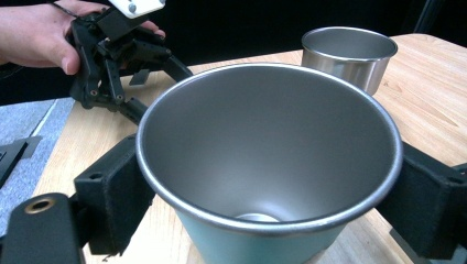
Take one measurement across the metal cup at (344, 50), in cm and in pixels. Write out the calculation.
Actual size ≈ 7.5 cm
Endpoints: (306, 34), (385, 68)
Size in pixels = √((385 - 306)² + (68 - 34)²) = 86 px
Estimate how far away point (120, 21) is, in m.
0.223
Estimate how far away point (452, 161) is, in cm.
20.7
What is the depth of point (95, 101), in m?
0.217
